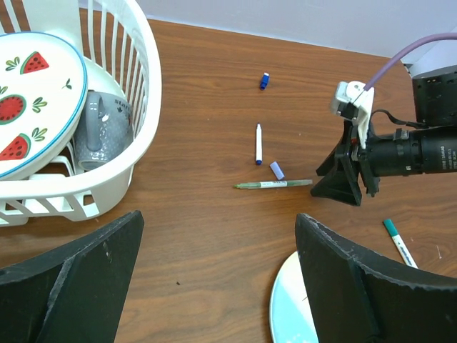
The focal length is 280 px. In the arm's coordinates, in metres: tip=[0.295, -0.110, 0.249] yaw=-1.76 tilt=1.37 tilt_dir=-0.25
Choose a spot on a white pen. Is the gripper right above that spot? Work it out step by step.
White pen: at (259, 128)
Going straight down, the gripper lands at: (168, 283)
Offset right in the image ≈ 0.132 m
Offset up in the image ≈ 0.264 m
Image right, in the arm's axes = (cos(yaw), sin(yaw)) = (cos(-1.76), sin(-1.76)) = (-0.188, -0.982)
Image up, in the arm's axes = (-sin(yaw), cos(yaw)) = (0.982, -0.188)
Move = offset right · image right + offset up · image up = 0.132 · (-0.188, -0.982) + 0.264 · (0.982, -0.188) = (0.234, -0.179) m
Goal = tip + move = (0.295, -0.110) + (0.234, -0.179) = (0.529, -0.289) m
Distance to move = √(0.234² + (-0.179)²) = 0.295 m
Lined up (within 0.02 m)? 0.295 ≥ 0.02, so no
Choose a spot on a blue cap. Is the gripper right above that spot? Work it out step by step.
Blue cap: at (275, 167)
Going straight down, the gripper lands at: (168, 283)
Offset right in the image ≈ 0.156 m
Offset up in the image ≈ 0.189 m
Image right, in the arm's axes = (cos(yaw), sin(yaw)) = (cos(-1.76), sin(-1.76)) = (-0.188, -0.982)
Image up, in the arm's axes = (-sin(yaw), cos(yaw)) = (0.982, -0.188)
Move = offset right · image right + offset up · image up = 0.156 · (-0.188, -0.982) + 0.189 · (0.982, -0.188) = (0.156, -0.189) m
Goal = tip + move = (0.295, -0.110) + (0.156, -0.189) = (0.451, -0.299) m
Distance to move = √(0.156² + (-0.189)²) = 0.245 m
Lined up (within 0.02 m)? 0.245 ≥ 0.02, so no
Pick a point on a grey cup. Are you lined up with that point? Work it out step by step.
Grey cup: at (103, 133)
Going straight down, the gripper lands at: (168, 283)
Offset right in the image ≈ -0.101 m
Offset up in the image ≈ 0.157 m
Image right, in the arm's axes = (cos(yaw), sin(yaw)) = (cos(-1.76), sin(-1.76)) = (-0.188, -0.982)
Image up, in the arm's axes = (-sin(yaw), cos(yaw)) = (0.982, -0.188)
Move = offset right · image right + offset up · image up = -0.101 · (-0.188, -0.982) + 0.157 · (0.982, -0.188) = (0.173, 0.070) m
Goal = tip + move = (0.295, -0.110) + (0.173, 0.070) = (0.468, -0.040) m
Distance to move = √(0.173² + 0.070²) = 0.187 m
Lined up (within 0.02 m)? 0.187 ≥ 0.02, so no
